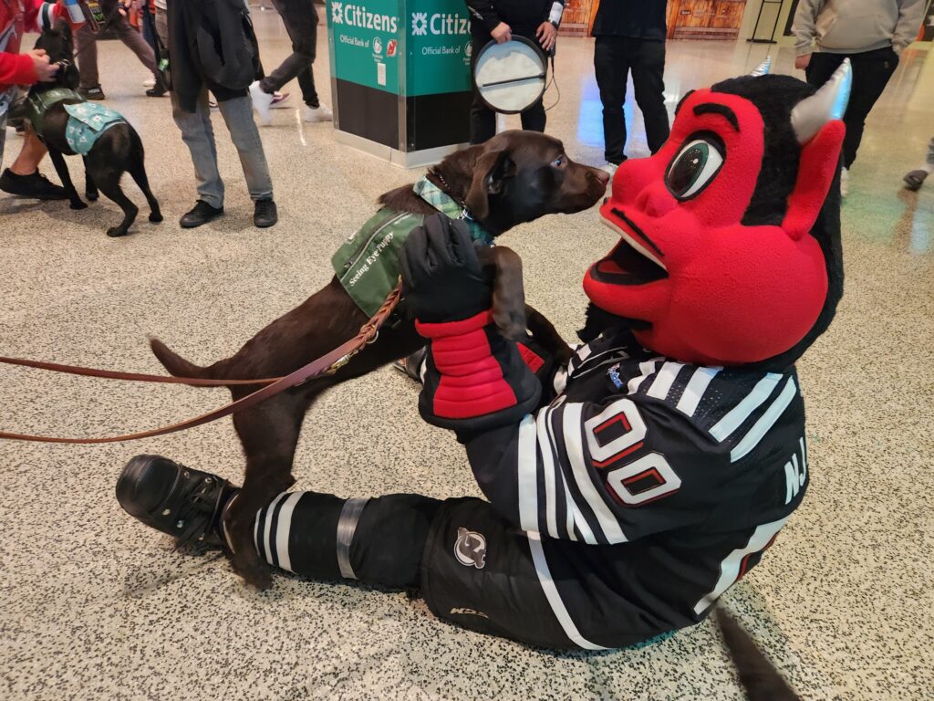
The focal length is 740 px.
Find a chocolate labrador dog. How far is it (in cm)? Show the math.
Position in the image: (337, 318)
Opposite edges: (229, 516), (561, 150)
Apparent size = sqrt((561 - 229)^2 + (516 - 150)^2) = 494 px
Real size ≈ 91.9 cm
Distance from the camera = focal length * real size / apparent size = 740 * 91.9 / 494 = 137.7 cm
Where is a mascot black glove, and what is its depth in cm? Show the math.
Position in the image: (462, 336)
Opposite edges: (425, 218), (491, 427)
Apparent size = sqrt((491 - 425)^2 + (427 - 218)^2) = 219 px
Real size ≈ 29.6 cm
Distance from the camera = focal length * real size / apparent size = 740 * 29.6 / 219 = 100.0 cm
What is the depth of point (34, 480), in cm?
152.4
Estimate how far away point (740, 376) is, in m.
0.95
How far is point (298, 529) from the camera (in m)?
1.29
